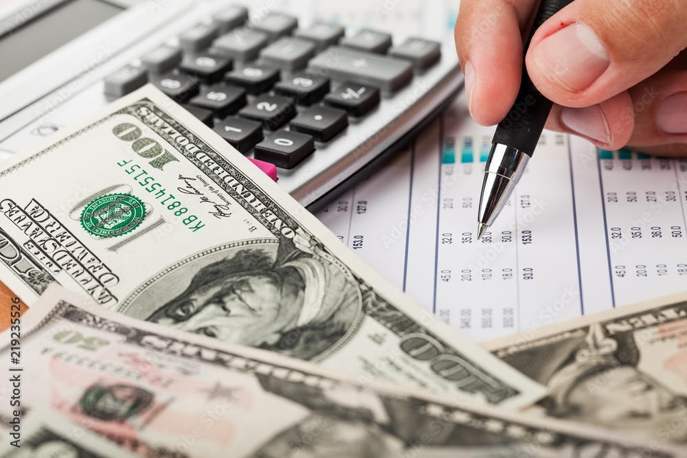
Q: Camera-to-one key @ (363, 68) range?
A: ~11.4 inches
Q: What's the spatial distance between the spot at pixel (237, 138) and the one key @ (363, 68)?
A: ~1.9 inches
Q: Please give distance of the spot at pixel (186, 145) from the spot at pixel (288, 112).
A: ~1.1 inches
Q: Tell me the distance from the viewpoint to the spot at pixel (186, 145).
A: ~10.1 inches
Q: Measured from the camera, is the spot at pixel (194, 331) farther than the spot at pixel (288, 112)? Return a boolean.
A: false
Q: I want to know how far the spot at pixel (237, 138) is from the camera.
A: ~10.2 inches
